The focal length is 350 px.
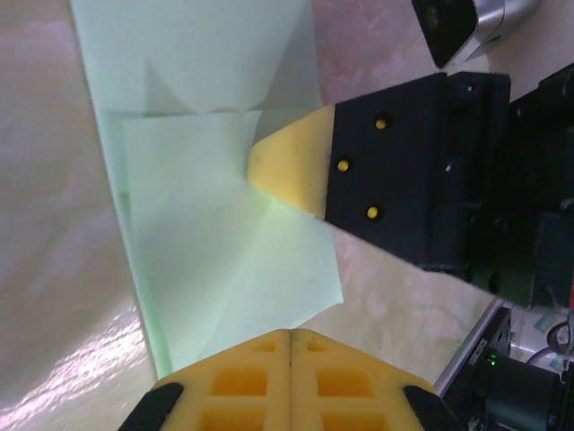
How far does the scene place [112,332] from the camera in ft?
0.34

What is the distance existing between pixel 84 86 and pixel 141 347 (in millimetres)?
79

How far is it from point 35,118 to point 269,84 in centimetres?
8.2

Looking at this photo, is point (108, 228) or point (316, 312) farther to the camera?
point (316, 312)

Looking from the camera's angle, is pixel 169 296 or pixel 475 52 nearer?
pixel 169 296

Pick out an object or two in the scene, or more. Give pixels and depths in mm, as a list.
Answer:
- paper (207,162): 123 mm

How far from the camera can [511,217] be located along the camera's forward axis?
0.09 meters

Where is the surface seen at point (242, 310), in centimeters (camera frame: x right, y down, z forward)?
(-1.8, 3.8, 14.0)

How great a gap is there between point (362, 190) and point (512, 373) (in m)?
0.33

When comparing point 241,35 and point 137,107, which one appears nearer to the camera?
point 137,107

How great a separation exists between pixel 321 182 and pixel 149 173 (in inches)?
2.11

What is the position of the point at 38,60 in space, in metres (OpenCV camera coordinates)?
(-0.062, -0.038, 0.087)

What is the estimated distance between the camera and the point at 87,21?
0.307 feet

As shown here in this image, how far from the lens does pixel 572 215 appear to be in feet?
0.27

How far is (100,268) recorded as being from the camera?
10.1 cm

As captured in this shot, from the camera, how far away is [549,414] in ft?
0.97

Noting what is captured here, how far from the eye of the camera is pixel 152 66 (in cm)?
10.7

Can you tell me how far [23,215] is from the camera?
0.09 m
